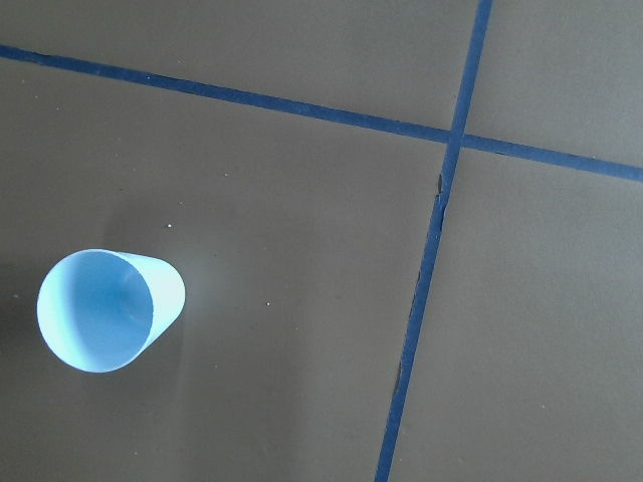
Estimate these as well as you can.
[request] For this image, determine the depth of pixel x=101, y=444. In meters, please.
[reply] I'd say 0.377 meters.
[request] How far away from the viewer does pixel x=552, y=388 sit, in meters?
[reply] About 0.359 meters.
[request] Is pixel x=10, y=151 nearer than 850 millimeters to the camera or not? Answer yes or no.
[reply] yes
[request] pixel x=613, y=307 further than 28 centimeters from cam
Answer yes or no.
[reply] yes
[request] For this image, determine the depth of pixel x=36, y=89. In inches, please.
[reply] Estimated at 14.7 inches.
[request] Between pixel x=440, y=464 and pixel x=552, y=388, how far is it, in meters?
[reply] Around 0.105 meters, point to point.
